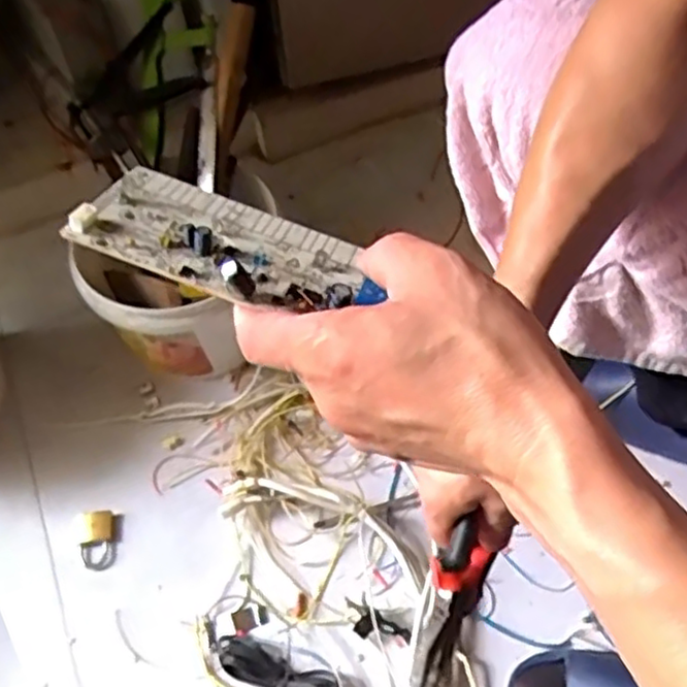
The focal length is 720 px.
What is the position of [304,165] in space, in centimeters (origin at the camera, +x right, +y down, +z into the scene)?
(-5.6, -25.6, 103.5)

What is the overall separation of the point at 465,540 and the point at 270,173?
0.703 m

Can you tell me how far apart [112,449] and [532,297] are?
560 mm

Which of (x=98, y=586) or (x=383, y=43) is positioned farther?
(x=383, y=43)

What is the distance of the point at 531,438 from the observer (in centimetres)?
23.9

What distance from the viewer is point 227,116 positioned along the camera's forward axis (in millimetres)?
790

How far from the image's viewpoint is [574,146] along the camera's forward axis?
0.393 meters

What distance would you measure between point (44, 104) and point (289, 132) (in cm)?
31.8

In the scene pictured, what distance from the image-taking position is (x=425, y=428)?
0.259 metres

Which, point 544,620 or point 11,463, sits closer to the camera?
point 544,620

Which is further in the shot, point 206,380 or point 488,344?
point 206,380

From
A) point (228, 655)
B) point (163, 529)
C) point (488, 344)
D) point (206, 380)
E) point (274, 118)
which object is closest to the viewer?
point (488, 344)

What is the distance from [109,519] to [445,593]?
17.39 inches

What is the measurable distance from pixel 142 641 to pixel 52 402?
0.954ft

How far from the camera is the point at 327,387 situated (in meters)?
0.270

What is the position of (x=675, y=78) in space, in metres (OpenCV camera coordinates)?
(0.176, -0.140, 0.382)

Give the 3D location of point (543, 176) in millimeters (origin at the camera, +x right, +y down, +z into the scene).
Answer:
(113, -94, 406)

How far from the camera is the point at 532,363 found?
246 mm

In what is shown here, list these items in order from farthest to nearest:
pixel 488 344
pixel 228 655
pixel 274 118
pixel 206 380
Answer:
pixel 274 118, pixel 206 380, pixel 228 655, pixel 488 344

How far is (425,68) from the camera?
3.392 ft

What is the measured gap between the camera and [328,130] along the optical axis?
1.037 metres

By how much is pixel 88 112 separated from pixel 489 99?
49.8 centimetres

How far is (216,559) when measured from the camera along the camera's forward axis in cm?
72.7
